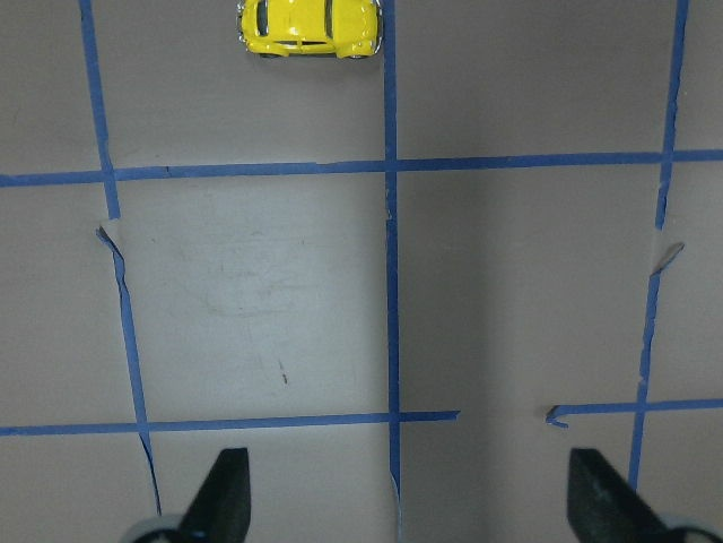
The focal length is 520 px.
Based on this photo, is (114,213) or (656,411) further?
(656,411)

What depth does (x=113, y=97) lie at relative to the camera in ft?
1.425

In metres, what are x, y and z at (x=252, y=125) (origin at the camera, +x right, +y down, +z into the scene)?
(-0.095, -0.125, 0.443)

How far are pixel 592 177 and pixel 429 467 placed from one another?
1.037 feet

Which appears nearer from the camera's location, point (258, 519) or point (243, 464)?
point (243, 464)

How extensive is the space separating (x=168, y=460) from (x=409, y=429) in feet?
0.782

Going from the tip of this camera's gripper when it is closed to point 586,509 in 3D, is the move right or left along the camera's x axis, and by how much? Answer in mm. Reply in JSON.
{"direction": "right", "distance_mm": 44}

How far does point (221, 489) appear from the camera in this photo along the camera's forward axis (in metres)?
0.122

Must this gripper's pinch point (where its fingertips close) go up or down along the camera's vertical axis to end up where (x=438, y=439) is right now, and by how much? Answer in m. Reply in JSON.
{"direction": "down", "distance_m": 0.106}

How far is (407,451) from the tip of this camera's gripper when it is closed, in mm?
379

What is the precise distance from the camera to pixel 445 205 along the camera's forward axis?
46.3cm

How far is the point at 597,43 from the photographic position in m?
0.434

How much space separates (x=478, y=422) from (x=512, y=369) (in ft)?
0.207

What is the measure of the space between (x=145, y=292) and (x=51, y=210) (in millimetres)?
104

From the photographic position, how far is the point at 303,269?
0.473m

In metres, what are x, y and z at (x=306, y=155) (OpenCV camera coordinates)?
(-0.050, -0.101, 0.450)

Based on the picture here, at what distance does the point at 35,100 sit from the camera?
1.420ft

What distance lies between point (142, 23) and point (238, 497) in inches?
16.27

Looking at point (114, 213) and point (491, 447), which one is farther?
point (491, 447)

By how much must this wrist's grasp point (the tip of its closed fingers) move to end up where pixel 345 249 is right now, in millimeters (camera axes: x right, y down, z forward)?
(-30, -79, 309)

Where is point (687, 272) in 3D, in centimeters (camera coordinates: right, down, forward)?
(29.8, -0.1, 48.3)

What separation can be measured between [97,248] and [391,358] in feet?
0.927

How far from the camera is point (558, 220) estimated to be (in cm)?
46.9

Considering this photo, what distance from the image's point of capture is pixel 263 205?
45.8 centimetres

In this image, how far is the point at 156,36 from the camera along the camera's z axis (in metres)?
0.424

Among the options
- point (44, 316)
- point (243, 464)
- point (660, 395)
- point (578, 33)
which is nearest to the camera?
point (243, 464)

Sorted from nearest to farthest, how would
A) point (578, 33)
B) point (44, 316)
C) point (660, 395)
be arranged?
point (578, 33)
point (44, 316)
point (660, 395)
